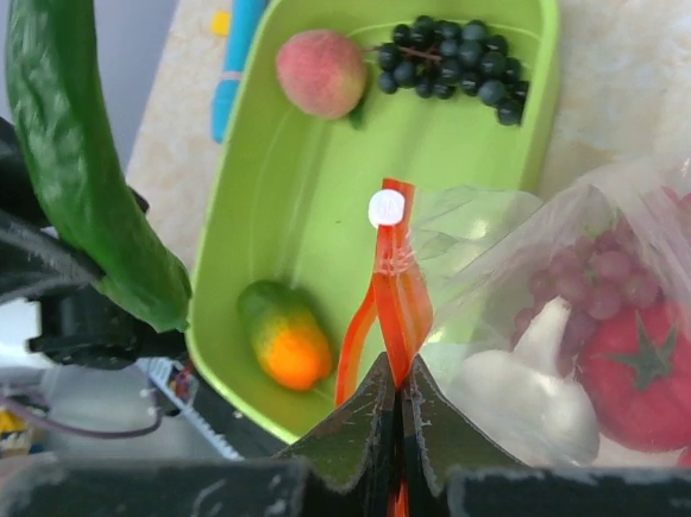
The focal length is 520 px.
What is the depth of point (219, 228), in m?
0.46
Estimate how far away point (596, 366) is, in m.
0.27
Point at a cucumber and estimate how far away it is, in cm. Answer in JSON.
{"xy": [93, 213], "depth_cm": 15.1}
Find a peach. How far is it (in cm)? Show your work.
Location: (320, 64)
Endpoints: (277, 74), (366, 74)
Span in pixels = 366 - 277 = 89 px
Real span ≈ 7.4 cm
Depth = focal length * real span / span in pixels = 520 * 7.4 / 89 = 43.2 cm
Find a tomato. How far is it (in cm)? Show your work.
Location: (657, 386)
Endpoints: (624, 311), (684, 446)
Span in pixels = sqrt((684 - 624)^2 + (446 - 311)^2) = 148 px
Real span ≈ 7.4 cm
Depth = focal length * real span / span in pixels = 520 * 7.4 / 148 = 26.0 cm
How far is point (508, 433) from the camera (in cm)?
25.3
